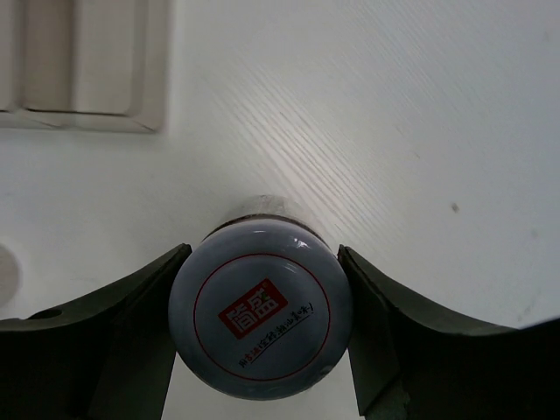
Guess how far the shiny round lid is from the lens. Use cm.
10.1cm

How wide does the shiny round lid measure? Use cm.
5.6cm

